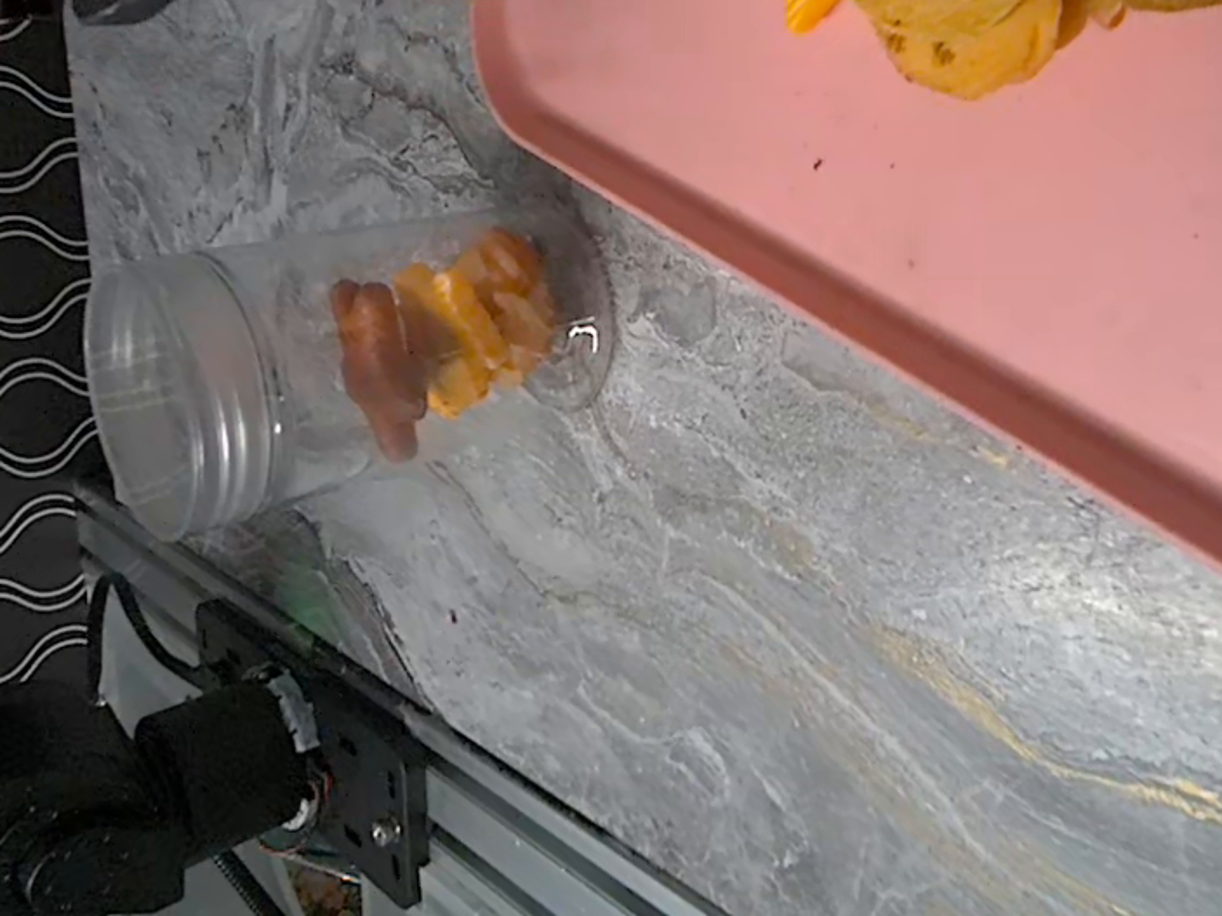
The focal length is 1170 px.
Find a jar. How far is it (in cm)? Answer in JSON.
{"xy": [291, 362], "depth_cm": 28.7}
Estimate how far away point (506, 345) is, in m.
0.328
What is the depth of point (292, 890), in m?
0.541
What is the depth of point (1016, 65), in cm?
21.5
